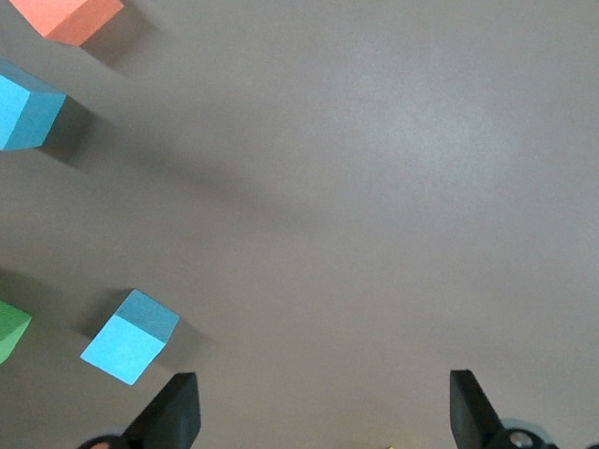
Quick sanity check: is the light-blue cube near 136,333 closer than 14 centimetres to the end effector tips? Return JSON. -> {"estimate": false}
